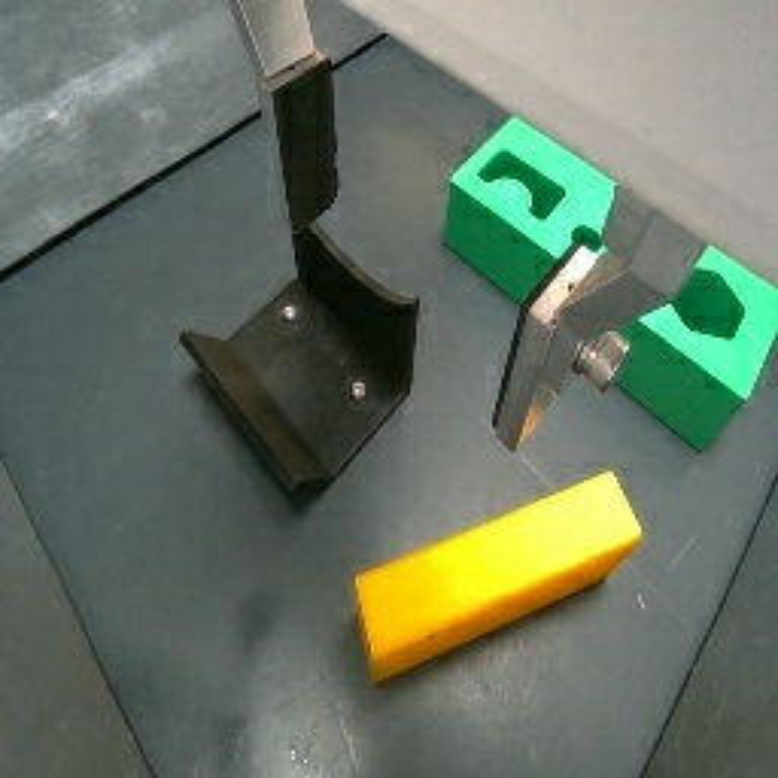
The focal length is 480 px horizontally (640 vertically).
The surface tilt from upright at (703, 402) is 2 degrees.
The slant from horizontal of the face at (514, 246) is 90 degrees.
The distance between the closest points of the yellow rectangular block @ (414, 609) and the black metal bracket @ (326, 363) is 5.8 centimetres.
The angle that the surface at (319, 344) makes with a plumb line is 90 degrees.
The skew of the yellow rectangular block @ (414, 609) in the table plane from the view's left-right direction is 18 degrees.
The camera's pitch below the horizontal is 55 degrees.
